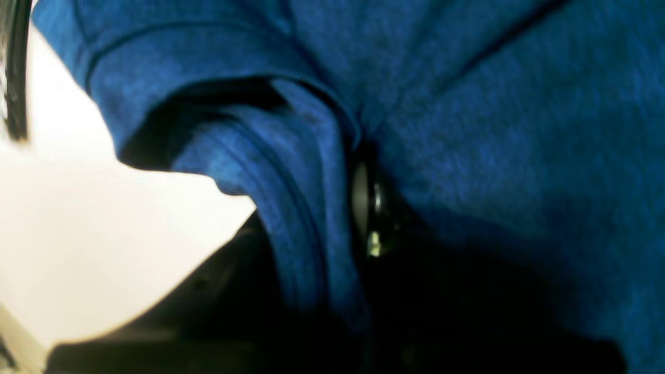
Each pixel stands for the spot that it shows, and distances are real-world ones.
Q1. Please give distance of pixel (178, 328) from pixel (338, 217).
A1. approx 0.050 meters

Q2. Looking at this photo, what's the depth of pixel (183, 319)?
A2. It's 0.052 meters away.

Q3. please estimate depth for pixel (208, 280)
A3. 0.062 meters from the camera.

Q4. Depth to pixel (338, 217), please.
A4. I'd say 0.088 meters.

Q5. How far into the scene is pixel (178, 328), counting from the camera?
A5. 0.050 meters, roughly.

